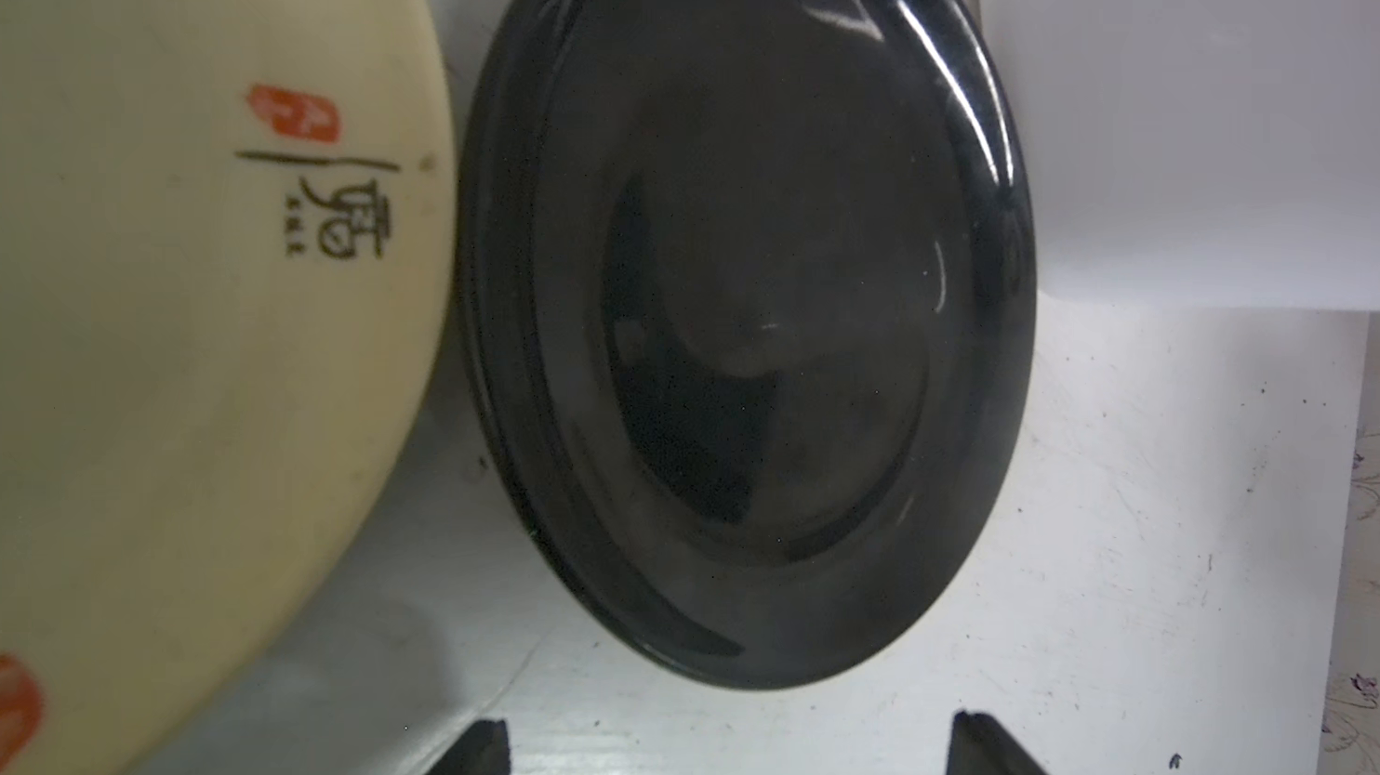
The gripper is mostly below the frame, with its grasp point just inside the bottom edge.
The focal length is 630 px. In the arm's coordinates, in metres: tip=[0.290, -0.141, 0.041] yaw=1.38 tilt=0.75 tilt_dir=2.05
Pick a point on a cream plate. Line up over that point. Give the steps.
Cream plate: at (153, 153)
Going straight down, the gripper lands at: (625, 674)
Offset right in the image ≈ -0.065 m
Offset up in the image ≈ 0.079 m
Image right, in the arm's axes = (cos(yaw), sin(yaw)) = (cos(1.38), sin(1.38)) = (0.190, 0.982)
Image up, in the arm's axes = (-sin(yaw), cos(yaw)) = (-0.982, 0.190)
Move = offset right × image right + offset up × image up = -0.065 × (0.190, 0.982) + 0.079 × (-0.982, 0.190) = (-0.090, -0.049) m
Goal = tip + move = (0.290, -0.141) + (-0.090, -0.049) = (0.200, -0.190) m
Length of the move = √((-0.090)² + (-0.049)²) = 0.102 m
Lined up before the move (within 0.02 m)? 0.102 ≥ 0.02, so no
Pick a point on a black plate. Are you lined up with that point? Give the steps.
Black plate: at (749, 257)
Going straight down, the gripper lands at: (625, 674)
Offset right in the image ≈ 0.024 m
Offset up in the image ≈ 0.077 m
Image right, in the arm's axes = (cos(yaw), sin(yaw)) = (cos(1.38), sin(1.38)) = (0.190, 0.982)
Image up, in the arm's axes = (-sin(yaw), cos(yaw)) = (-0.982, 0.190)
Move = offset right × image right + offset up × image up = 0.024 × (0.190, 0.982) + 0.077 × (-0.982, 0.190) = (-0.071, 0.038) m
Goal = tip + move = (0.290, -0.141) + (-0.071, 0.038) = (0.219, -0.103) m
Length of the move = √((-0.071)² + 0.038²) = 0.081 m
Lined up (within 0.02 m)? 0.081 ≥ 0.02, so no
